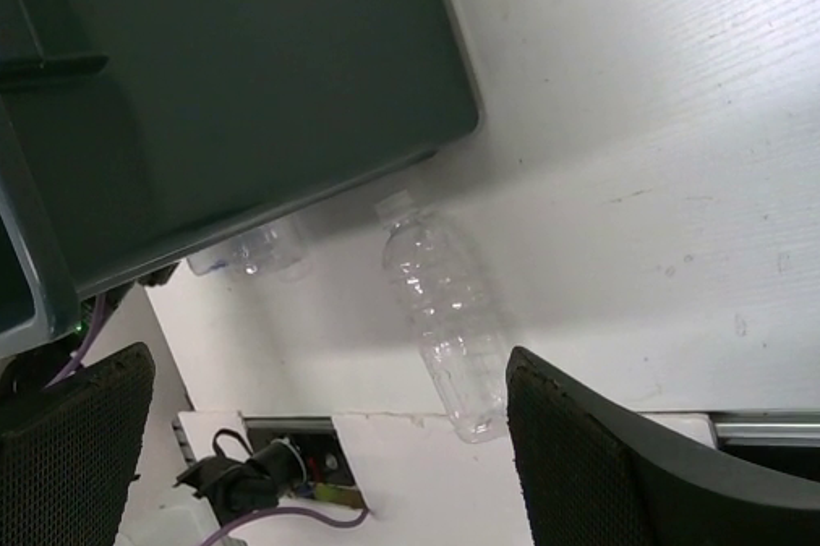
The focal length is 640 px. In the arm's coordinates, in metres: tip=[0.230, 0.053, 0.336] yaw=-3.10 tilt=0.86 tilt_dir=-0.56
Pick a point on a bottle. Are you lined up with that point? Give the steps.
Bottle: at (436, 279)
Spot straight below the gripper: (734, 140)
Gap right in the image ~ -0.183 m
Gap up in the image ~ -0.139 m
Image right, in the arm's axes = (cos(yaw), sin(yaw)) = (cos(-3.10), sin(-3.10)) = (-0.999, -0.042)
Image up, in the arm's axes = (-sin(yaw), cos(yaw)) = (0.042, -0.999)
Move = gap right * image right + gap up * image up = -0.183 * (-0.999, -0.042) + (-0.139) * (0.042, -0.999) = (0.177, 0.147) m
Target = tip + move = (0.230, 0.053) + (0.177, 0.147) = (0.407, 0.200) m
Distance to move = sqrt(0.177**2 + 0.147**2) = 0.230 m
Lined up (within 0.02 m)? 0.230 >= 0.02, so no
